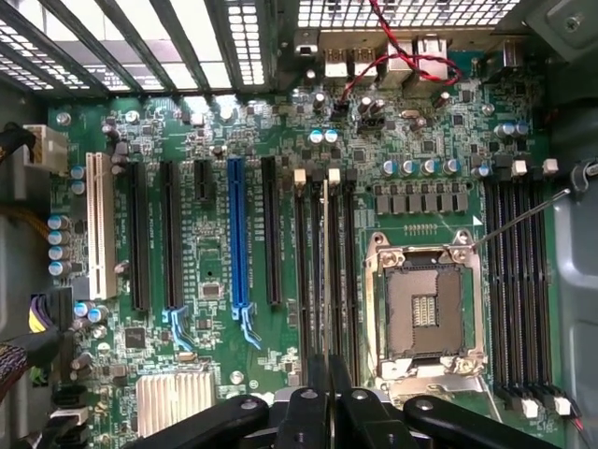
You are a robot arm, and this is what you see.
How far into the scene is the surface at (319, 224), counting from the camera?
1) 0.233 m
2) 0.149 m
1) 0.233 m
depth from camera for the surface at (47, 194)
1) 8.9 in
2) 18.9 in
1) 8.9 in
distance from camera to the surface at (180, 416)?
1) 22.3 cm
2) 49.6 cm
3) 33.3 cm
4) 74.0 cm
1) 22.3 cm
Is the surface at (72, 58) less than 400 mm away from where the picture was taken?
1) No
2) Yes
2) Yes
